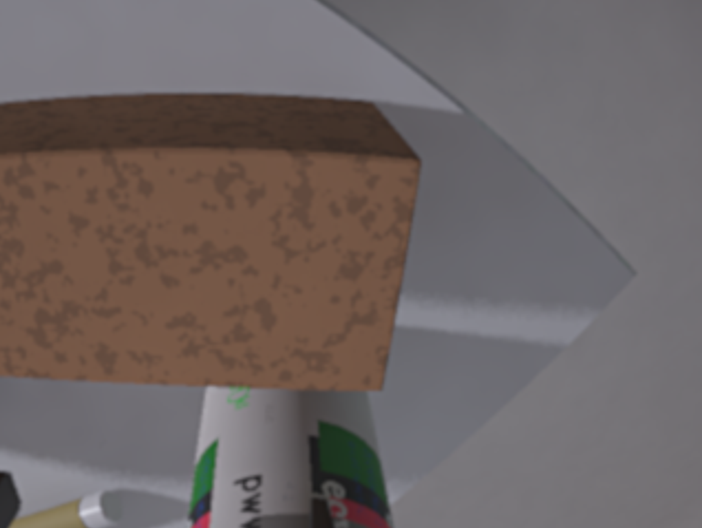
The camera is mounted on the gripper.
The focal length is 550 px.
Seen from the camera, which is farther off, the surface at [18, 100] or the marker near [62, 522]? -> The marker near [62, 522]
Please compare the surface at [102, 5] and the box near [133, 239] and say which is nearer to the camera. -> The box near [133, 239]
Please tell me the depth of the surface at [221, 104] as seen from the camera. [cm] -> About 13.6 cm
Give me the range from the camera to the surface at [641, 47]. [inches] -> About 32.5 in
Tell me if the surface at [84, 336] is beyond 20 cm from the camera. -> No
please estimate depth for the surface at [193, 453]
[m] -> About 0.219 m
